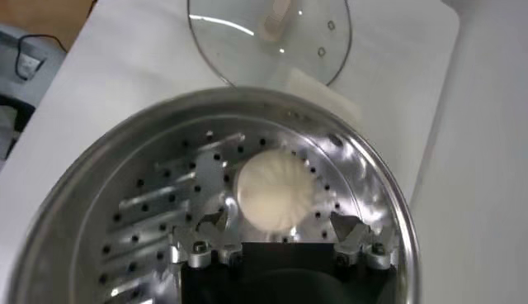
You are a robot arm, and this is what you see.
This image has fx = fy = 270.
Quick one: depth of the baozi at (274, 192), in centimetres? Tell me briefly. -> Roughly 23 centimeters.
Find the true width of the baozi at (274, 192). Answer in centimetres. Answer in a sentence. -> I'd estimate 7 centimeters.
